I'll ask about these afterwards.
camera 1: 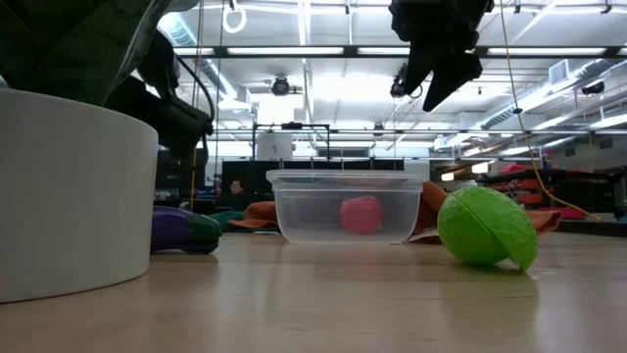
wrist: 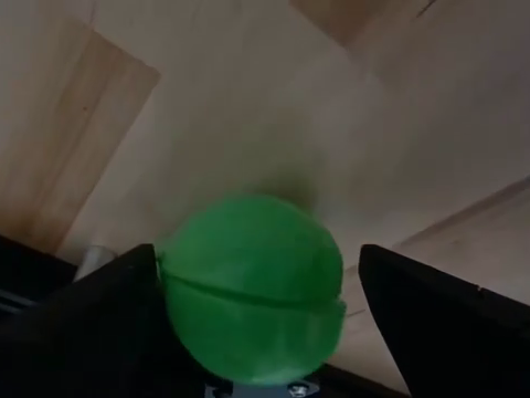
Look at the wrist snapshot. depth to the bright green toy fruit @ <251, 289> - 3 inches
